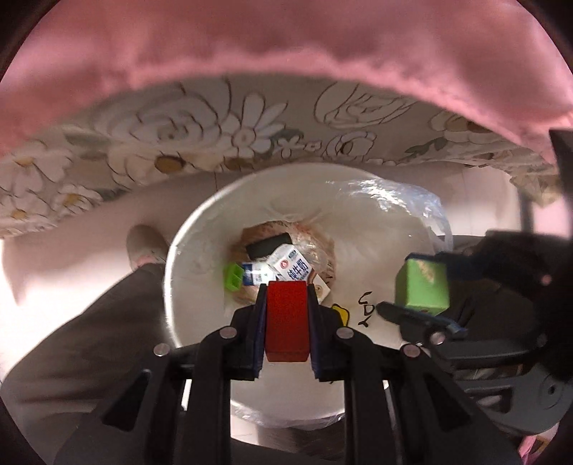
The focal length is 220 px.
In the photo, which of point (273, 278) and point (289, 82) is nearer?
point (289, 82)

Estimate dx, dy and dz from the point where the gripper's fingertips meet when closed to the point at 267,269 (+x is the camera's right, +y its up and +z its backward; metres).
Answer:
(-0.036, -0.020, -0.245)

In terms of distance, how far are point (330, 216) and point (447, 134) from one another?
18.1cm

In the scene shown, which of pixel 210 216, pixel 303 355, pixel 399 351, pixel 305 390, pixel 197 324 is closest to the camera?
pixel 399 351

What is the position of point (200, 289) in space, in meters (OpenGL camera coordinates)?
(-0.088, -0.051, -0.201)

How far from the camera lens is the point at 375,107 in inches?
4.42

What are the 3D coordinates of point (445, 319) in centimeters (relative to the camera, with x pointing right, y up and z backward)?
(8.2, -4.3, -8.7)

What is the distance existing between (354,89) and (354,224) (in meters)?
0.19

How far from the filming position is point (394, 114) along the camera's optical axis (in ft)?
0.39

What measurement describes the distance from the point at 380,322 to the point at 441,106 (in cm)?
25.0

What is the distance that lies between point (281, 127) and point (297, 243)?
31.9cm

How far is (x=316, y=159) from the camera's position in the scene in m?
0.18

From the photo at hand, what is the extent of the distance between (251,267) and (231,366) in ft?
1.04

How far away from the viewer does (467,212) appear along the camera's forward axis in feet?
1.90

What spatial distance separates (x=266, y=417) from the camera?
0.484 ft

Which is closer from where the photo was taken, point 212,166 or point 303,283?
point 303,283

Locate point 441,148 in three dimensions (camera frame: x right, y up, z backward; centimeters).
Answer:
(13.8, 8.1, -15.1)

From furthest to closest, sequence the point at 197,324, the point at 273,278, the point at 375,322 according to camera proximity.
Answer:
the point at 273,278 → the point at 375,322 → the point at 197,324

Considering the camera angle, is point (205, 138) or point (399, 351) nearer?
point (399, 351)

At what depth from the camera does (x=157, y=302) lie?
8.20 inches

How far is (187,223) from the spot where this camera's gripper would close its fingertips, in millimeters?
85

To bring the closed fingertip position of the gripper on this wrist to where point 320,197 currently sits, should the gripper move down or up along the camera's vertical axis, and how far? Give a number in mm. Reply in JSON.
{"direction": "up", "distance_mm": 70}

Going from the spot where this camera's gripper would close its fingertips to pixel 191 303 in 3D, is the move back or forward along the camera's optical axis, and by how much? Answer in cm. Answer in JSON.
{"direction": "forward", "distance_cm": 4.1}

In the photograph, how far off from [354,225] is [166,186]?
14.59 inches

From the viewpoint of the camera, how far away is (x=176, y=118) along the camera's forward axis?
0.249ft

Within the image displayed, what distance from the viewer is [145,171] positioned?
131mm

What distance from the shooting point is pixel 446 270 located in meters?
0.11
